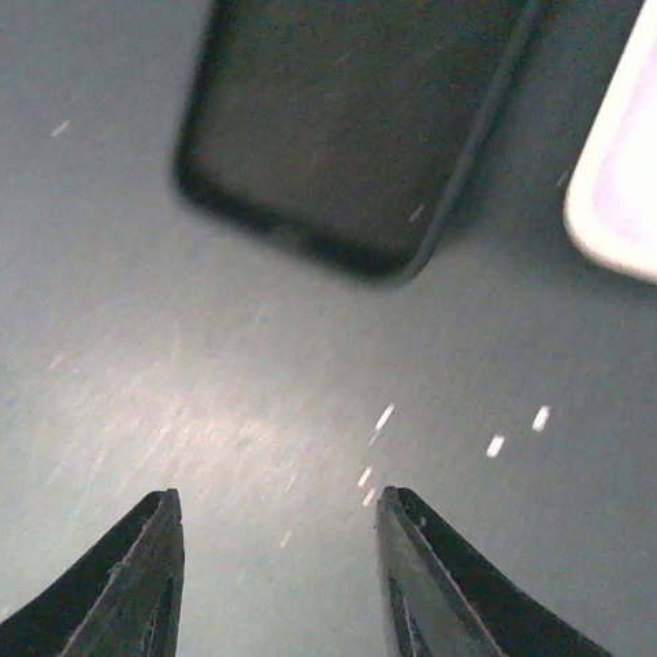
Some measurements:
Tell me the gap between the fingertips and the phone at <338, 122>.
That's about 9.8 cm.
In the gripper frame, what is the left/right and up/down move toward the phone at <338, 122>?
Shift 1.5 cm right and 6.0 cm up.
